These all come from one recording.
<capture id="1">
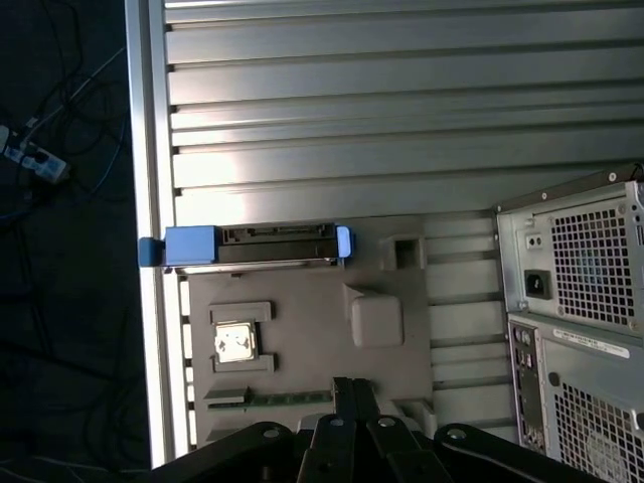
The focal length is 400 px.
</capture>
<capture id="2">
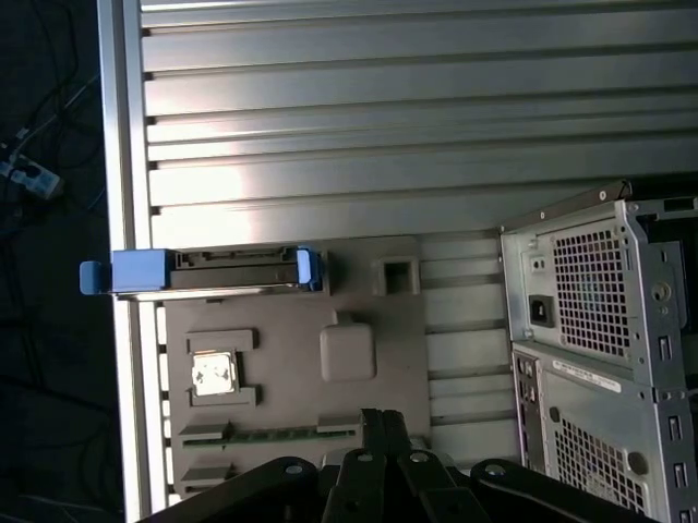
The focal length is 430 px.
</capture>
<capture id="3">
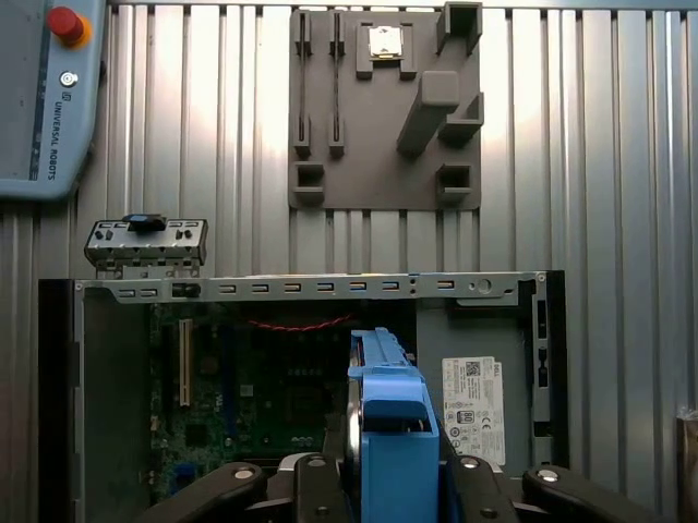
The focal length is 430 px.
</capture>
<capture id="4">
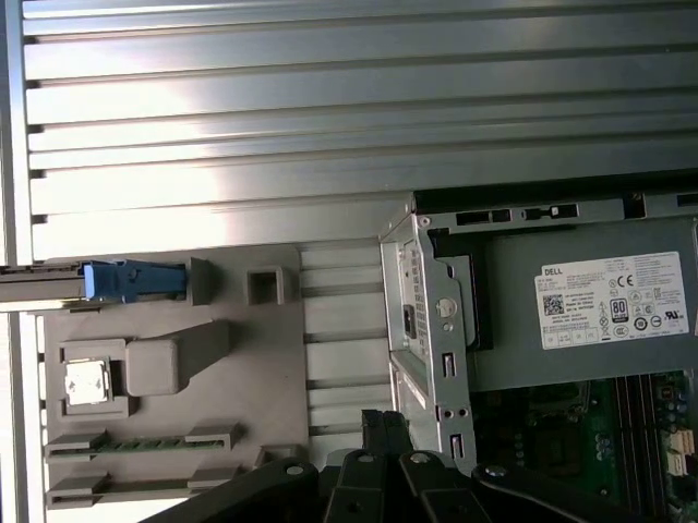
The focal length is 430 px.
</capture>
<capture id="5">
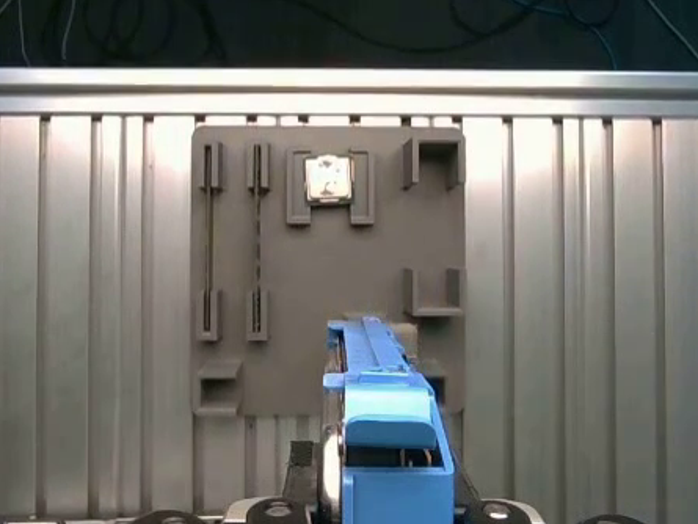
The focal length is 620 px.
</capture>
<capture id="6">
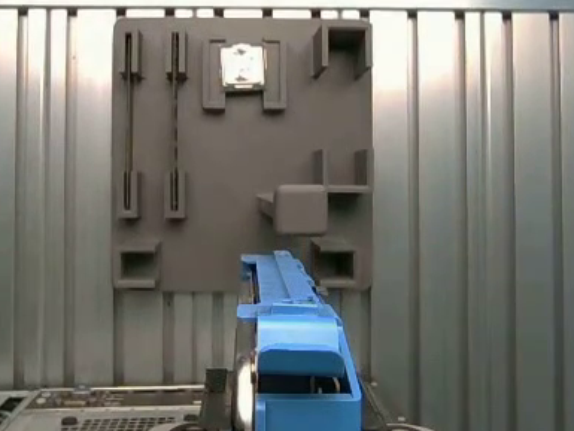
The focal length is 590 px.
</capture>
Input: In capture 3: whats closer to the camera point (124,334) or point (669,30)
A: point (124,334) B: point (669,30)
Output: A
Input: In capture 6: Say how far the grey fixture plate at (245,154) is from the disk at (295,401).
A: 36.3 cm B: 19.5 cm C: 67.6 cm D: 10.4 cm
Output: A
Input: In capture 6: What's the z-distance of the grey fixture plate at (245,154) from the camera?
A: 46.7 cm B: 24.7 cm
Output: A
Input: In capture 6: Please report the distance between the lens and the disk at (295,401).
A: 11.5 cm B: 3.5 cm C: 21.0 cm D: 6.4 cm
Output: A
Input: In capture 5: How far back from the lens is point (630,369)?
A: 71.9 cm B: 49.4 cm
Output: B
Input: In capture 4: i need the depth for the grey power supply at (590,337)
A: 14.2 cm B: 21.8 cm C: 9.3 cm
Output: B
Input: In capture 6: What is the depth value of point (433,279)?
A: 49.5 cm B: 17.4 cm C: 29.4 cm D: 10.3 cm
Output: A
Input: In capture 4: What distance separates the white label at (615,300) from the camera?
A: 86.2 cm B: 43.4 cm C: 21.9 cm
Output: C
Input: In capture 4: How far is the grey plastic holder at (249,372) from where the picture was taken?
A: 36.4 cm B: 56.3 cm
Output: A
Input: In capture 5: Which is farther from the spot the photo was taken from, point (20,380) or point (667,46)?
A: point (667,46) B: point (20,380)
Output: A
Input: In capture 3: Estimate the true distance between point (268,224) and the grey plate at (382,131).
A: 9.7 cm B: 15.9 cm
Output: B
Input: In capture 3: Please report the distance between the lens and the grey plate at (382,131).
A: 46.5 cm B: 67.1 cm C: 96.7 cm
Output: A
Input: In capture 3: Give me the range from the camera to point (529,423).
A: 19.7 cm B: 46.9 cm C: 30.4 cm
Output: C
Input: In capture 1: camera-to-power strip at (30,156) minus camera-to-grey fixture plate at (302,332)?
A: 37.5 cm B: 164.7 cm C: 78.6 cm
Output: C
